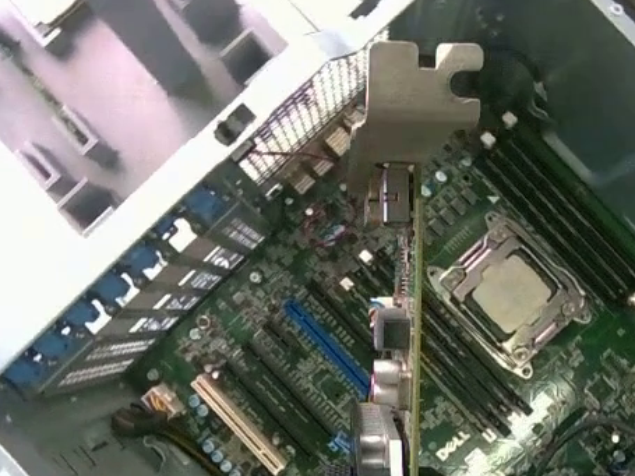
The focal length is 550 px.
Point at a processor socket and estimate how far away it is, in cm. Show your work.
Pixel: (511, 295)
Endpoints: (468, 250), (552, 337)
Apparent span = √((552 − 468)² + (337 − 250)²) = 121 px
Actual span ≈ 8.4 cm
Distance from the camera = focal length × actual span ÷ apparent span = 550 × 8.4 ÷ 121 = 38.2 cm
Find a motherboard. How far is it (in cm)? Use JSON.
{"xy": [554, 325], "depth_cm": 37.7}
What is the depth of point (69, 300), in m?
0.238
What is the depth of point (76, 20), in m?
0.401
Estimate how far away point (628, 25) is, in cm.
23.5
